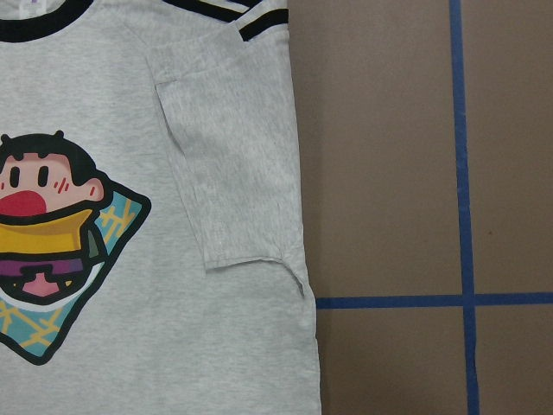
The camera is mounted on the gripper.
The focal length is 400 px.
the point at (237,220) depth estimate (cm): 35.3
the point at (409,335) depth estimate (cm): 34.4
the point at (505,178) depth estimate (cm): 34.4
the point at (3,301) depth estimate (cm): 36.7
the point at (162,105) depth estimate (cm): 36.0
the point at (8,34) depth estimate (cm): 37.8
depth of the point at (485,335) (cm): 34.0
